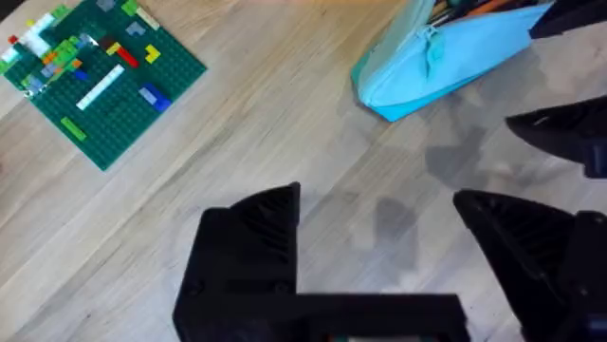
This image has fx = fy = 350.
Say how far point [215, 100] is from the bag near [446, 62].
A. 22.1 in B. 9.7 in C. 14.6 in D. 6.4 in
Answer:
B. 9.7 in
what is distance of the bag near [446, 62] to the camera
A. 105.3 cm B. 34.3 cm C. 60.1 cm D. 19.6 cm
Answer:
B. 34.3 cm
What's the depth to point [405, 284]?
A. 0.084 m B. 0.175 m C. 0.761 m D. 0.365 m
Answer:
D. 0.365 m
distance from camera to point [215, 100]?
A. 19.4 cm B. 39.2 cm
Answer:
B. 39.2 cm
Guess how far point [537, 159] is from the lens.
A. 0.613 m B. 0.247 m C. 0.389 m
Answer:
C. 0.389 m
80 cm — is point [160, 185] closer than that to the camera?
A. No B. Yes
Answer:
B. Yes
